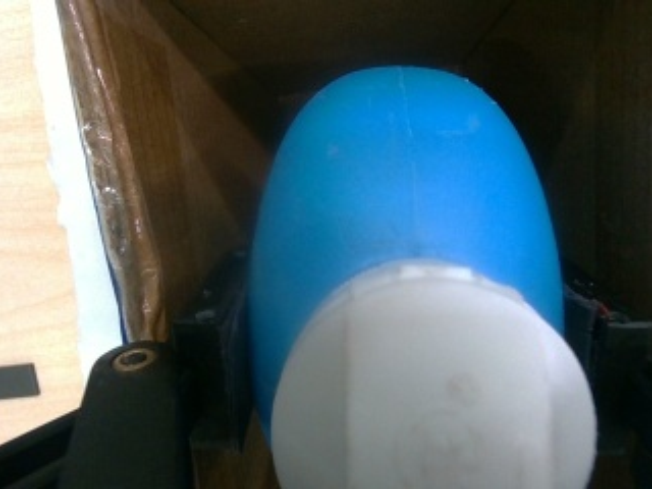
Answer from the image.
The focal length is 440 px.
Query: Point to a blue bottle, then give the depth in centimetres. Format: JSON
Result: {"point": [404, 204], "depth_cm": 5.9}
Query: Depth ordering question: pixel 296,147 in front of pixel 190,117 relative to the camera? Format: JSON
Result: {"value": true}
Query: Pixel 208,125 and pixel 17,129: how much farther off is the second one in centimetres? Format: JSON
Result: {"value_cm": 16.2}
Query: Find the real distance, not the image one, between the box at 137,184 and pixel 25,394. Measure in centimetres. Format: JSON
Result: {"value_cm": 29.0}
